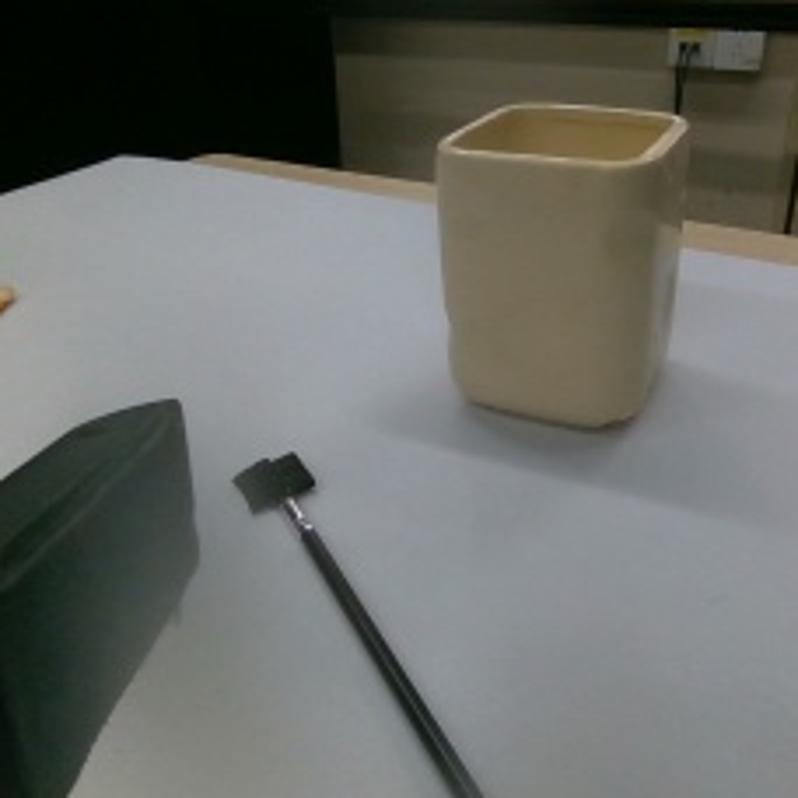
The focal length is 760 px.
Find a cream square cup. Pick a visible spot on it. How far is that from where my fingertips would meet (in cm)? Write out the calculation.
Where the fingertips would meet: at (549, 420), depth ≈ 11.2 cm
Cream square cup: at (558, 173), depth ≈ 25.0 cm
Ahead = object depth - fingertip depth = 25.0 - 11.2 = 13.8 cm
Right of the fingertips ≈ 1.4 cm
Down from the fingertips ≈ -7.3 cm
Total distance = √(ahead² + right² + down²) = √(13.8² + 1.4² + (-7.3)²) = 15.7 cm
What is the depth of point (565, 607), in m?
0.23
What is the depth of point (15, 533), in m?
0.06
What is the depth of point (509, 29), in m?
1.57
